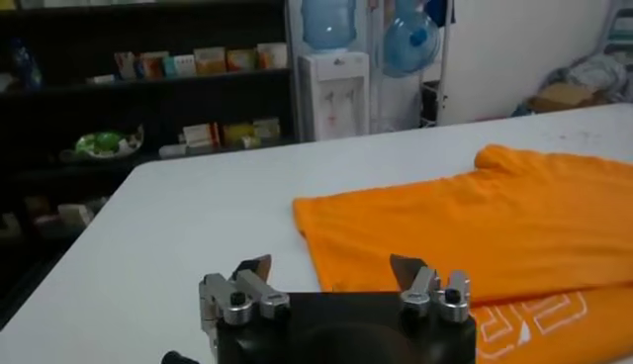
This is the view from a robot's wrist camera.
Operator: is the point at (x=31, y=72) nearer to camera compared to the point at (x=107, y=293)
Answer in JSON.
Robot: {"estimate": false}
Operator: Which of the two, the point at (x=370, y=182) or the point at (x=135, y=48), is further from the camera? Answer in JSON.
Robot: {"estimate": "point at (x=135, y=48)"}
Operator: Of the shirt located at (x=495, y=223) and the point at (x=54, y=70), which sits deeper in the scene? Answer in JSON.
Robot: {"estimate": "point at (x=54, y=70)"}
